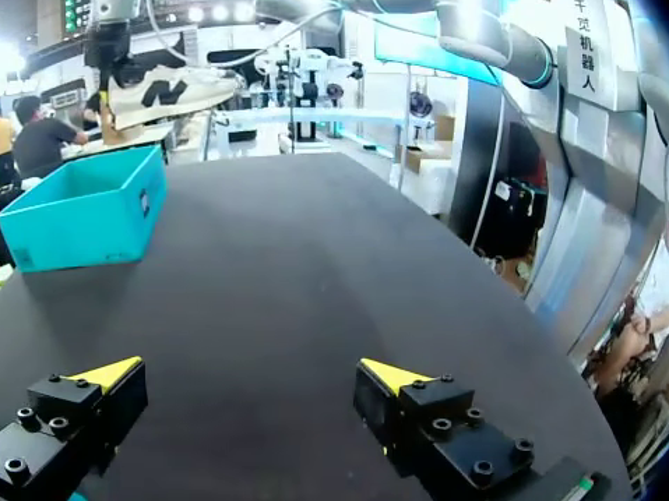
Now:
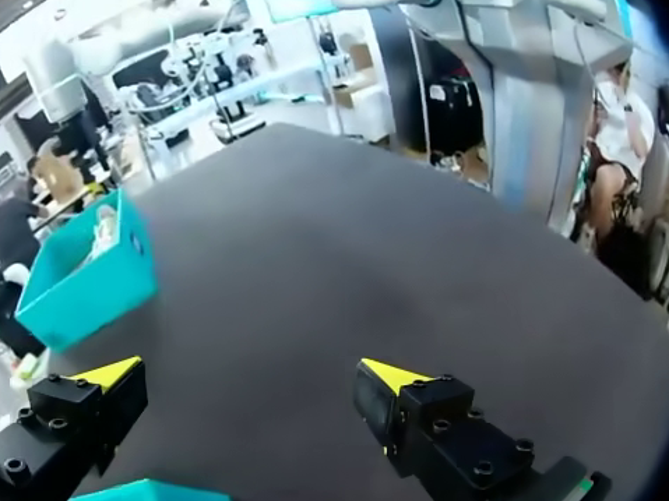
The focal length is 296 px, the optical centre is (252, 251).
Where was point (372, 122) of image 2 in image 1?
[430, 194]
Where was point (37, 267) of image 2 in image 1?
[43, 183]
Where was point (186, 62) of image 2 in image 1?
[279, 65]
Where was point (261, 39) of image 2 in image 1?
[357, 74]
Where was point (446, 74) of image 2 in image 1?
[518, 176]
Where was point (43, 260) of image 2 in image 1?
[53, 180]
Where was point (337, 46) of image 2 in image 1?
[426, 108]
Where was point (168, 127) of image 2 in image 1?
[237, 118]
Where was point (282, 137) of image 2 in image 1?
[341, 167]
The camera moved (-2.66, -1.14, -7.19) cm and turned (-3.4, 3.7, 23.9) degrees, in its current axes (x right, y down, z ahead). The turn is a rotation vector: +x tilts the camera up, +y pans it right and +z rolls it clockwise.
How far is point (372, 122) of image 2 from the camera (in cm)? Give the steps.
Match in image 1: (430, 194)
Lens distortion: too large to triangulate
Depth by eye ≈ 196.8 cm
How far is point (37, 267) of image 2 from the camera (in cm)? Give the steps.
Match in image 1: (43, 183)
Lens distortion: too large to triangulate
Depth by eye ≈ 62.7 cm
